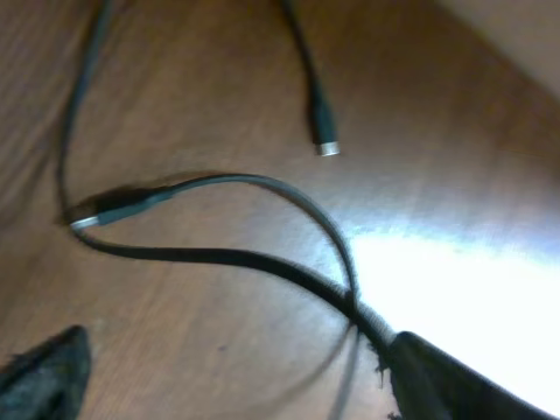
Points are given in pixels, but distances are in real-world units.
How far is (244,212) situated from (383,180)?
0.093 m

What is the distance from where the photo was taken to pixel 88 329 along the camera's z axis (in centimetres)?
17.9

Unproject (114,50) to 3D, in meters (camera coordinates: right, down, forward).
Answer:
(-0.085, -0.082, 0.187)

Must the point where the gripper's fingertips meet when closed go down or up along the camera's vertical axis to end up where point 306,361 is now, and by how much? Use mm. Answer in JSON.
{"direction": "down", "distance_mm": 53}

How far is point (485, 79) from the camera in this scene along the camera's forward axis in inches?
10.93

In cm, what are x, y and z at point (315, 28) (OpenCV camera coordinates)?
(2.1, -10.9, 23.0)

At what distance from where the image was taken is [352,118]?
237 mm

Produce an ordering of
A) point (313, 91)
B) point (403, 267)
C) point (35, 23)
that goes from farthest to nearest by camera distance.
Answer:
point (403, 267)
point (313, 91)
point (35, 23)

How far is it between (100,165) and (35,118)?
0.123ft

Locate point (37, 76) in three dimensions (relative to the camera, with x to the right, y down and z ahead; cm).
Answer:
(-11.8, -6.5, 17.3)

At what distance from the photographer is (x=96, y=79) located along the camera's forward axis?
18.3cm

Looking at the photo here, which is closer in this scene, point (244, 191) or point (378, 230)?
point (244, 191)

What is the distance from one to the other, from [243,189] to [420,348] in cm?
14.2

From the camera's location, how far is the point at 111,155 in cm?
18.5

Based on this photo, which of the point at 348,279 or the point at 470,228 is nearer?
the point at 348,279

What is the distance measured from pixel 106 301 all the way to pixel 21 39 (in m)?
0.135

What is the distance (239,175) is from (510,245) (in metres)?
0.203

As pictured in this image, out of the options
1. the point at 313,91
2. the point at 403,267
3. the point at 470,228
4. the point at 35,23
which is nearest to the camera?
the point at 35,23

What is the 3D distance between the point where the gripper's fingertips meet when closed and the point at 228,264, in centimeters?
11.3

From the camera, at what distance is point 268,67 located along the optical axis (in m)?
0.218

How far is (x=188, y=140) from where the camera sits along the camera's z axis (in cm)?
20.0

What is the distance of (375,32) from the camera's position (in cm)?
24.5

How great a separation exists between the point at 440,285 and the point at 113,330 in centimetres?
20.2

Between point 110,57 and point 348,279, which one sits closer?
point 110,57

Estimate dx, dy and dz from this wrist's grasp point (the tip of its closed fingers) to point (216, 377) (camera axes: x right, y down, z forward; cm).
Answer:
(-2.5, 5.6, 10.7)

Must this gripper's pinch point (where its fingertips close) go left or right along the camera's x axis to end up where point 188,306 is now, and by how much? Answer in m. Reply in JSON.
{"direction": "left", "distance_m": 0.039}

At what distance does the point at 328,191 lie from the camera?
9.05 inches
